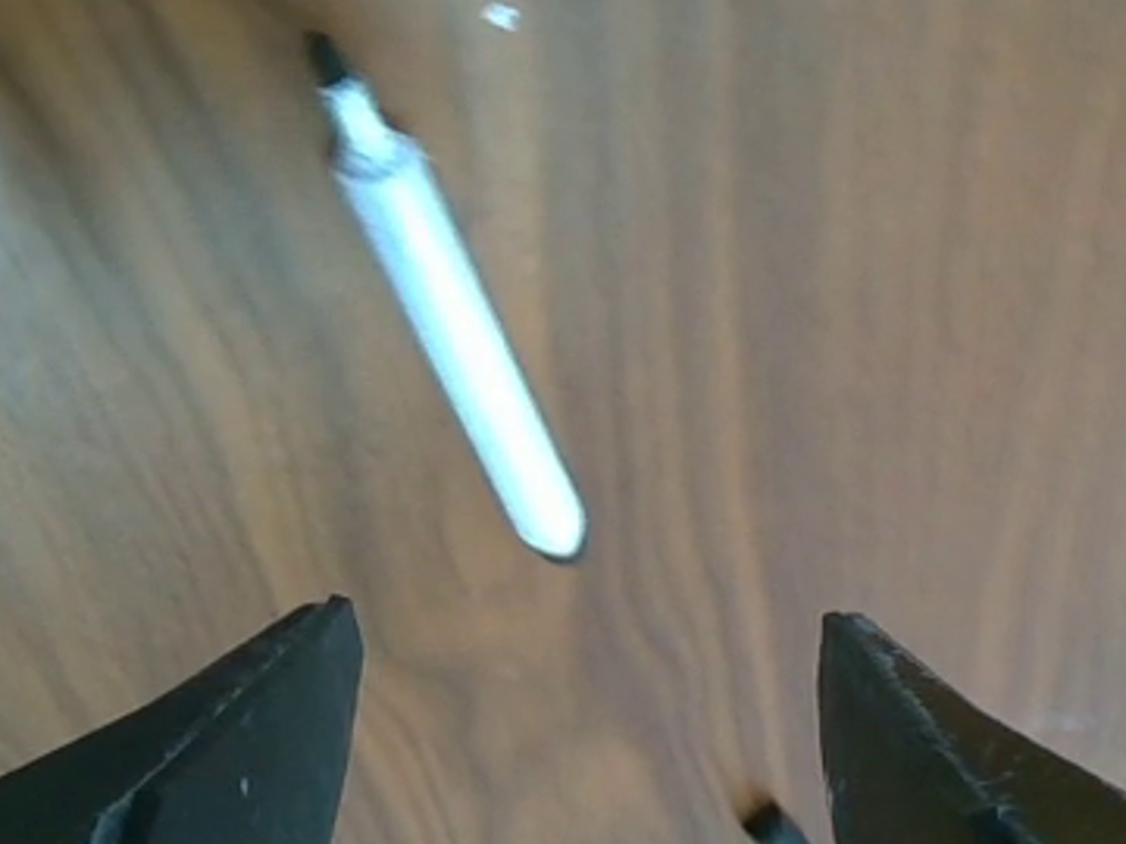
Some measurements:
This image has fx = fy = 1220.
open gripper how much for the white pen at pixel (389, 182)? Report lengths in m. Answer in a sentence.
To grasp the white pen at pixel (389, 182), the gripper must open about 0.013 m.
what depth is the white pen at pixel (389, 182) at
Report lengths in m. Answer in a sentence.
The distance from the camera to the white pen at pixel (389, 182) comes out to 0.179 m.
